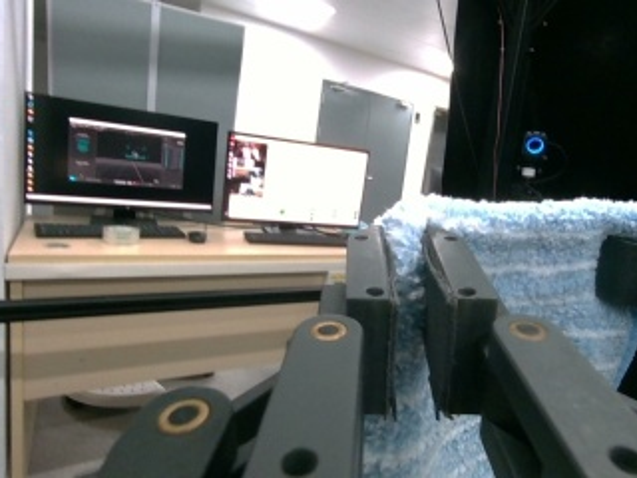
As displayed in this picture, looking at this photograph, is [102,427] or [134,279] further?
[102,427]

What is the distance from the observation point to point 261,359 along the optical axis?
62.45 inches

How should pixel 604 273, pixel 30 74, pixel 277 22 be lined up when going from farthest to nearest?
1. pixel 277 22
2. pixel 30 74
3. pixel 604 273

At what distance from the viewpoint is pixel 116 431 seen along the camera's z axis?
1.652m

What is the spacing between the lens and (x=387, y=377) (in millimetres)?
79

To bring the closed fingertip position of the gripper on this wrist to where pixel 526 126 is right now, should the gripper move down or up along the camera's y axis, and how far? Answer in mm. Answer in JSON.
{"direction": "up", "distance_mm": 402}

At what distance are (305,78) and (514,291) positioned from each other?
13.925ft

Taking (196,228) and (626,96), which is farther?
(196,228)

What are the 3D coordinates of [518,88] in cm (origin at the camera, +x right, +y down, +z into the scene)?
(67.4, -50.7, 139.4)

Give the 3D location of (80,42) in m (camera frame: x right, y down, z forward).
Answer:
(-0.871, -0.723, 1.671)

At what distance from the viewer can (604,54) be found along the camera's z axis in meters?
1.223

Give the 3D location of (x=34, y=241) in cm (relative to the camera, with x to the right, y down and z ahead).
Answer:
(-79.7, 0.9, 129.4)

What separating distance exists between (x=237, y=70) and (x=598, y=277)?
1.980 metres

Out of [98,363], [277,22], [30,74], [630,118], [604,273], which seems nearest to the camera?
[604,273]

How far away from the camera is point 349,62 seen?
4.257 metres

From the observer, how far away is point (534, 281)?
5.64 inches

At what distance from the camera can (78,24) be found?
1658mm

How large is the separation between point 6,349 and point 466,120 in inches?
58.20

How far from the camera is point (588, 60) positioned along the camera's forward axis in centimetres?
126.9

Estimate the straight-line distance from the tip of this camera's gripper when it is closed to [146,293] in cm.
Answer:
102.4

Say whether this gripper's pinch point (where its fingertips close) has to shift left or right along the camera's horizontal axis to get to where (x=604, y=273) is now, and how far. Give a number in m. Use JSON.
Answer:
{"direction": "right", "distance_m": 0.088}

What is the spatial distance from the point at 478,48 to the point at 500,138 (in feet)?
0.979

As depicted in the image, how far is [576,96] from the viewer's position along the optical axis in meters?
1.313

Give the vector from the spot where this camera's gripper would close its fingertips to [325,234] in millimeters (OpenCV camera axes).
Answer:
(14, -29, 1786)

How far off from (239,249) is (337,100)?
3169mm

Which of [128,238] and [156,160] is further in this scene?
[156,160]

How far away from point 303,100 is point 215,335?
313.1cm
